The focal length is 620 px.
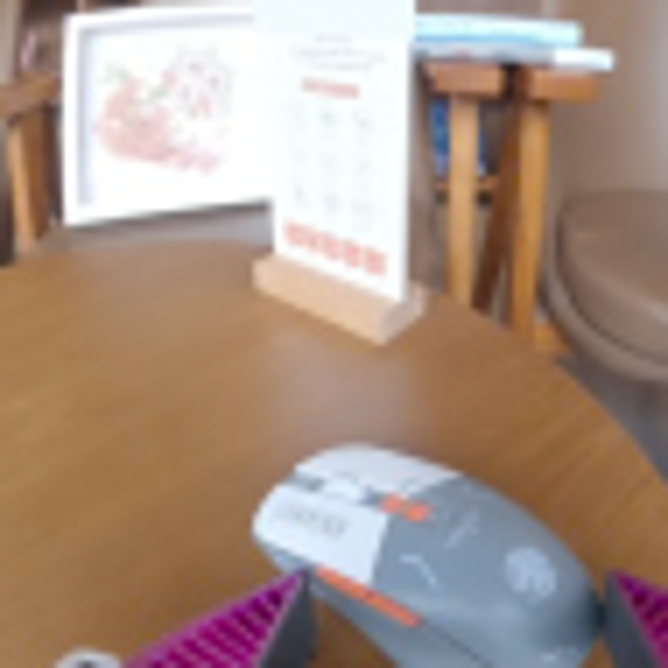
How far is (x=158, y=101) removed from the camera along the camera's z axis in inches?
29.85

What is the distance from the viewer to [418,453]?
0.863 feet

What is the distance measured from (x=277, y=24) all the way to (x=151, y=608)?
0.288 meters

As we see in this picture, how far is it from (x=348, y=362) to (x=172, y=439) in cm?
10.0

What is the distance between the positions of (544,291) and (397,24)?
0.537 meters

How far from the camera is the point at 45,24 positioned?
1.839 meters

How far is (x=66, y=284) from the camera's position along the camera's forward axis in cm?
41.8

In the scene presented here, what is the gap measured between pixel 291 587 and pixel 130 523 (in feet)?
0.390

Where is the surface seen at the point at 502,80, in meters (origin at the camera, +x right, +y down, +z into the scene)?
(0.159, -0.256, 0.566)

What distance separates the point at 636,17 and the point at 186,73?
68.8 centimetres

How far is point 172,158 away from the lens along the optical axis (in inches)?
30.20

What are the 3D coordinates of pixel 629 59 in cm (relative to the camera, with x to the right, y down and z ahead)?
(44.0, -43.8, 81.4)

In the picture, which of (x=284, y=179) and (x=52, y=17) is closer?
(x=284, y=179)

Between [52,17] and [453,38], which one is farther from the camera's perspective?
[52,17]

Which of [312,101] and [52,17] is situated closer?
[312,101]

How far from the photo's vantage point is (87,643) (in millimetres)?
188

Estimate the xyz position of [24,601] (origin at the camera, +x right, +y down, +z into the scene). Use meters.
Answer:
(-0.128, 0.100, 0.202)

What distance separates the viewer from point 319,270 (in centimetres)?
37.4

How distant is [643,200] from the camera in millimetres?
795

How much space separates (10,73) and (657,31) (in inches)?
42.92

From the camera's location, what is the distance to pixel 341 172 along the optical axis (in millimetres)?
326

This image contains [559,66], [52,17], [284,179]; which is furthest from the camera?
[52,17]

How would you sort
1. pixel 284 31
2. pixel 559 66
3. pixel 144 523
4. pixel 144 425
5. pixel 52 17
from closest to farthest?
pixel 144 523 → pixel 144 425 → pixel 284 31 → pixel 559 66 → pixel 52 17
